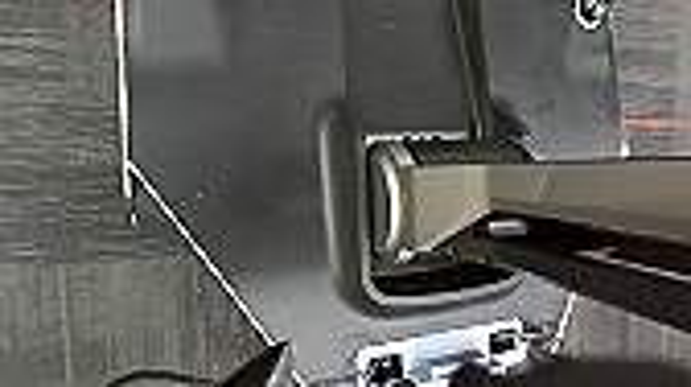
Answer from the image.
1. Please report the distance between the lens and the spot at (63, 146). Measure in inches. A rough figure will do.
23 inches
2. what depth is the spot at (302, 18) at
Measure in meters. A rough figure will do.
0.40 meters
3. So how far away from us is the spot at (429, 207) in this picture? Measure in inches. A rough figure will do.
13 inches
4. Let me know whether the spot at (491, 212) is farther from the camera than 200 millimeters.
Yes
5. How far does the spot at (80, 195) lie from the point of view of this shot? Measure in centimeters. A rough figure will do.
60 centimeters
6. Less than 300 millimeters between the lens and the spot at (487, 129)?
No
